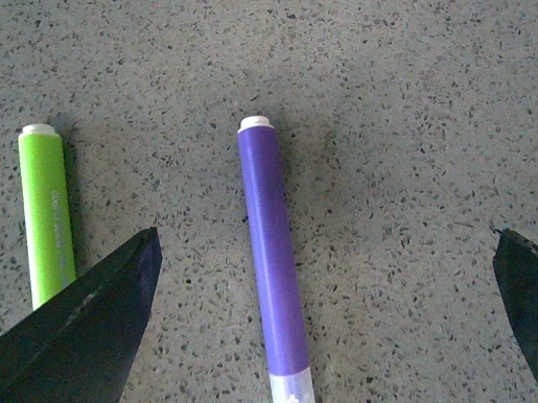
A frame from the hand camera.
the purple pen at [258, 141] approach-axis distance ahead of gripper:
6.7 cm
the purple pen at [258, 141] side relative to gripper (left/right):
left
